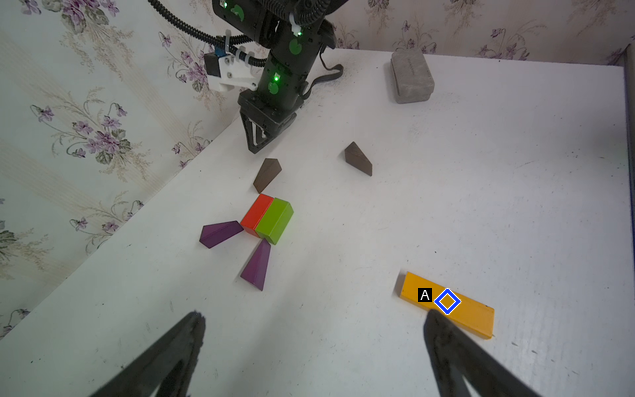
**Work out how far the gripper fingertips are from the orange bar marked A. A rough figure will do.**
around 9 inches

